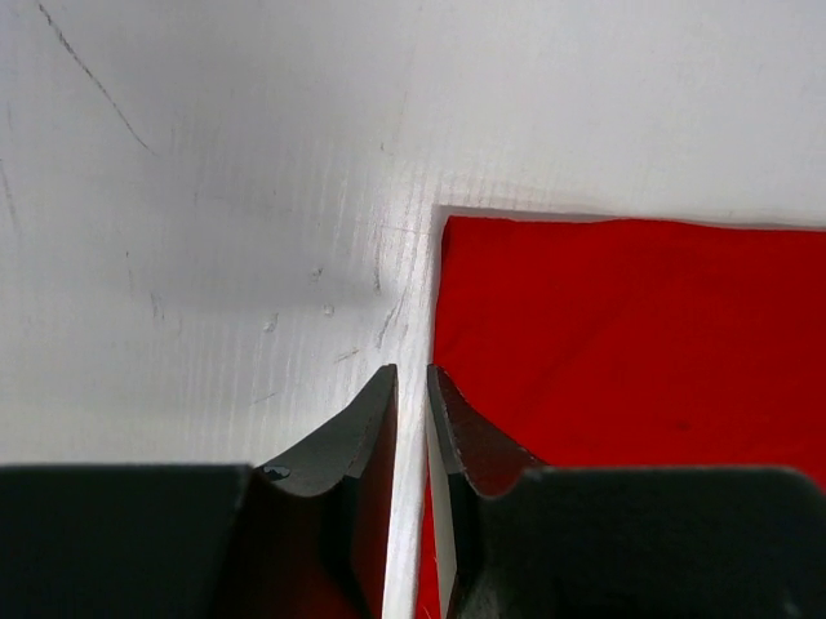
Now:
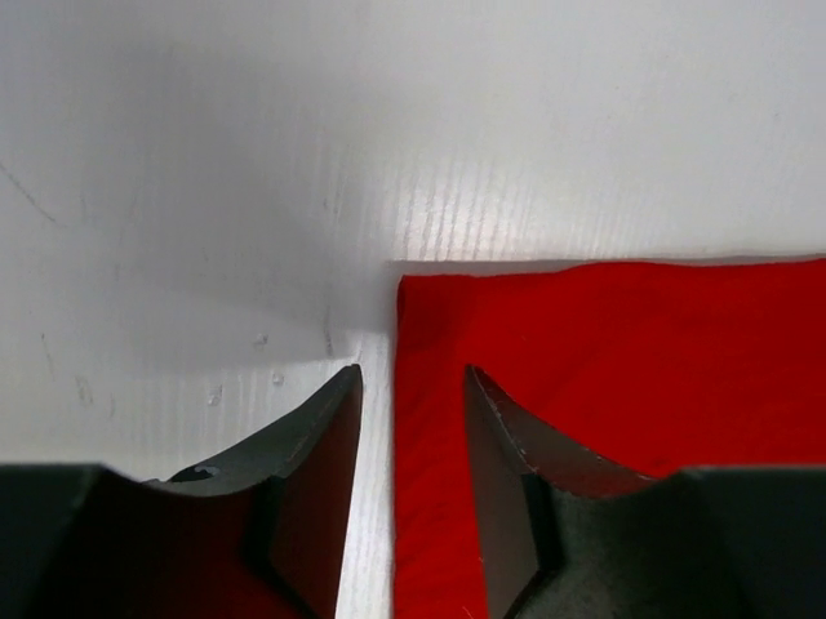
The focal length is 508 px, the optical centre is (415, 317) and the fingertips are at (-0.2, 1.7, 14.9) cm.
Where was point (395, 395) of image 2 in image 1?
[434, 335]
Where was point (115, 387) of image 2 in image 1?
[184, 309]
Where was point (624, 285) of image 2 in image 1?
[653, 241]
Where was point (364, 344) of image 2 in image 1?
[409, 284]
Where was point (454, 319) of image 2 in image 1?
[492, 264]
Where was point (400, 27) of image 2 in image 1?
out of view
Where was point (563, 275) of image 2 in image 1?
[596, 228]
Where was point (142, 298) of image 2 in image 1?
[216, 226]
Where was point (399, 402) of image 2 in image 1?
[437, 342]
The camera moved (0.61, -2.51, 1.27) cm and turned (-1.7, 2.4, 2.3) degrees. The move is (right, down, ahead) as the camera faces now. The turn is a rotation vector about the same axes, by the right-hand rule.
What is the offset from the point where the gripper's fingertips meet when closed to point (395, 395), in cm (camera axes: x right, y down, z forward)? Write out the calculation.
In image 1: (434, 335)
Lens distortion: small
Without the rotation = (434, 335) rotated by (1.7, -2.4, -2.3) degrees = (413, 320)
Shift in y = 320 - 395 = -75 px
Pixels from centre = 320 - 317 = 3 px
Depth = (focal length * move down - pixels from centre * move ahead) / shift = (508 * (-2.51) - 3 * 1.27) / (-75) = (-1275.08 - 3.81) / (-75) = -1278.89 / (-75) = 17.1 cm
Right of the camera = (x - centre x) * depth / focal length = (395 - 415) * 17.1 / 508 = -0.7 cm
Down from the camera = (y - centre y) * depth / focal length = (395 - 317) * 17.1 / 508 = 2.6 cm
Offset = (right, down, depth) - fingertips = (-0.7, 2.6, 17.1) - (-0.2, 1.7, 14.9) = (-0.5, 0.9, 2.2) cm
If I closed now, would that point be between the fingertips? no
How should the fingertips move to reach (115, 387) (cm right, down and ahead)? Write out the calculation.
In image 1: (184, 309)
Lens distortion: small
Without the rotation = (184, 309) rotated by (1.7, -2.4, -2.3) degrees = (157, 304)
Shift in y = 304 - 387 = -83 px
Pixels from centre = 304 - 317 = -13 px
Depth = (focal length * move down - pixels from centre * move ahead) / shift = (508 * (-2.51) - (-13) * 1.27) / (-83) = (-1275.08 - (-16.51)) / (-83) = -1258.57 / (-83) = 15.2 cm
Right of the camera = (x - centre x) * depth / focal length = (115 - 415) * 15.2 / 508 = -9.0 cm
Down from the camera = (y - centre y) * depth / focal length = (387 - 317) * 15.2 / 508 = 2.1 cm
Offset = (right, down, depth) - fingertips = (-9.0, 2.1, 15.2) - (-0.2, 1.7, 14.9) = (-8.8, 0.4, 0.3) cm
If I closed now, would that point be between the fingertips? no
